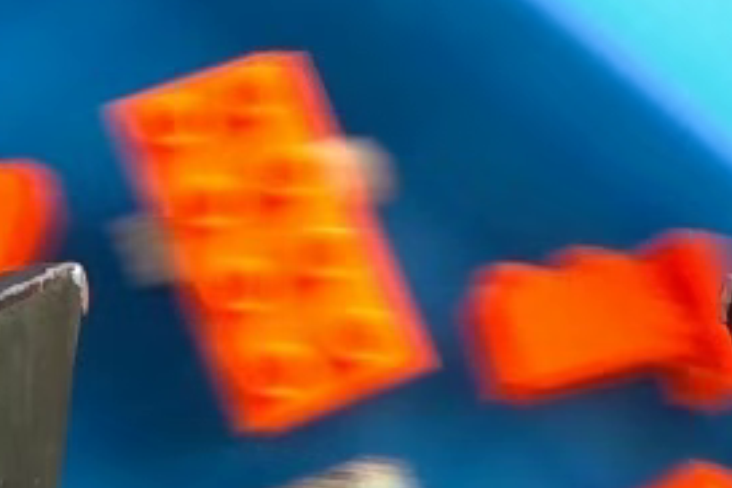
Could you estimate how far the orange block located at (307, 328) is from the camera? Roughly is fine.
Looks like 0.15 m.
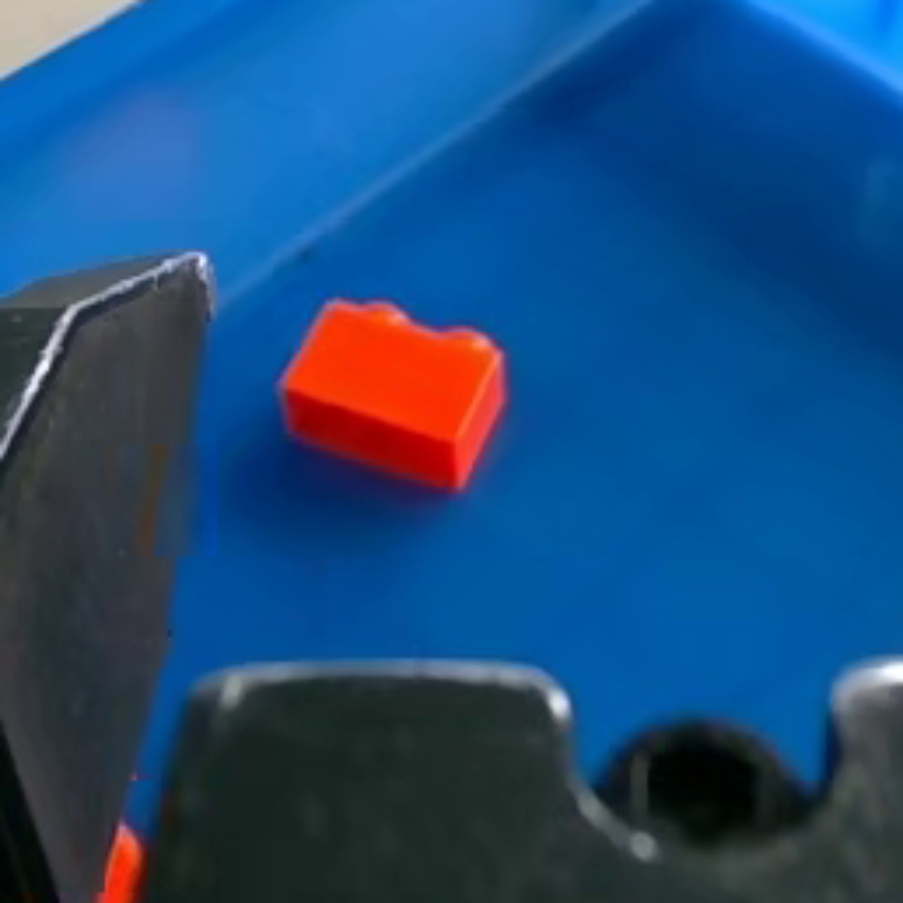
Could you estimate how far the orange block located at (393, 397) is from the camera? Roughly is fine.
Looks like 0.23 m.
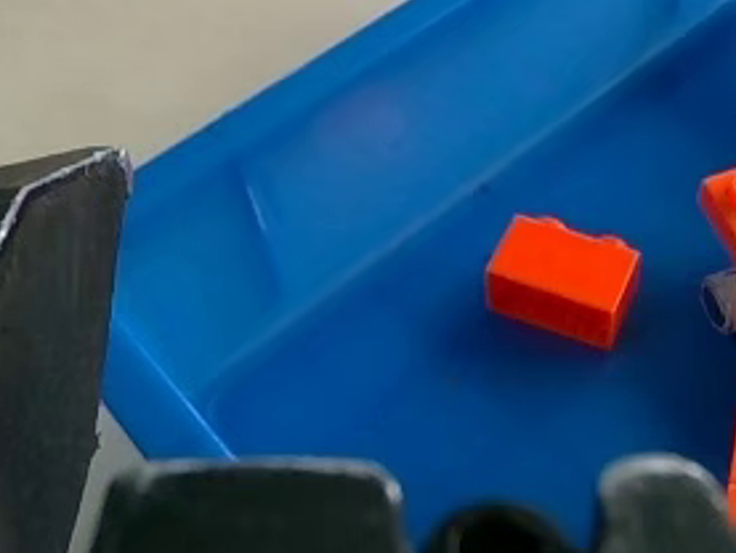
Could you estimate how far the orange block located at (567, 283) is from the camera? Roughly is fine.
Looks like 0.22 m.
